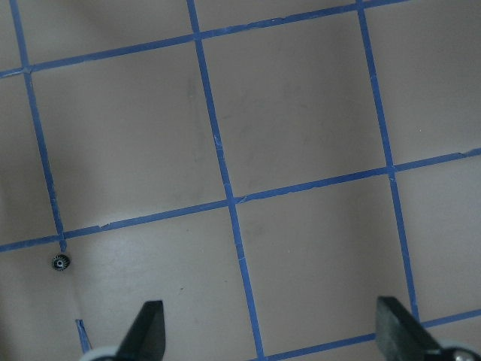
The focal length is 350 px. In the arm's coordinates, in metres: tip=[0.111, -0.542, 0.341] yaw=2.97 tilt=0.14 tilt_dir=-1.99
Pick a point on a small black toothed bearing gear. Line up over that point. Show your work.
Small black toothed bearing gear: pixel (61, 261)
Going straight down, the gripper lands at: (243, 227)
Offset right in the picture: about -0.259 m
Offset up in the picture: about -0.041 m
Picture right, in the arm's axes = (cos(yaw), sin(yaw)) = (cos(2.97), sin(2.97)) = (-0.985, 0.171)
Picture up, in the arm's axes = (-sin(yaw), cos(yaw)) = (-0.171, -0.985)
Move = offset right * picture right + offset up * picture up = -0.259 * (-0.985, 0.171) + (-0.041) * (-0.171, -0.985) = (0.262, -0.004) m
New position = tip + move = (0.111, -0.542) + (0.262, -0.004) = (0.373, -0.546) m
Length of the move = sqrt(0.262^2 + (-0.004)^2) = 0.262 m
Lined up already (within 0.02 m)? 0.262 >= 0.02, so no
